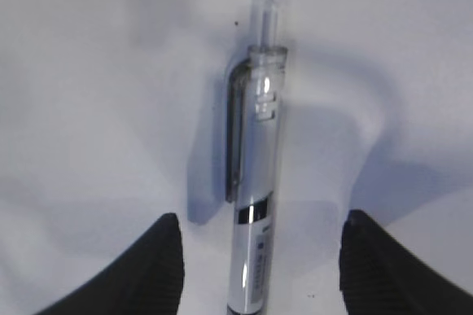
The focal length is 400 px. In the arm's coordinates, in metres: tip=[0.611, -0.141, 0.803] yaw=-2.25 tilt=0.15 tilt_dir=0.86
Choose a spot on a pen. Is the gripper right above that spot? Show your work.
Pen: pixel (256, 204)
Spot straight below the gripper: (258, 223)
Gap right in the picture ≈ 0.000 m
Gap up in the picture ≈ 0.008 m
Picture right, in the arm's axes = (cos(yaw), sin(yaw)) = (cos(-2.25), sin(-2.25)) = (-0.628, -0.778)
Picture up, in the arm's axes = (-sin(yaw), cos(yaw)) = (0.778, -0.628)
Move = gap right × picture right + gap up × picture up = 0.000 × (-0.628, -0.778) + 0.008 × (0.778, -0.628) = (0.006, -0.005) m
Target = tip + move = (0.611, -0.141) + (0.006, -0.005) = (0.617, -0.146) m
Distance to move = √(0.006² + (-0.005)²) = 0.008 m
Lined up (within 0.02 m)? 0.008 < 0.02, so yes
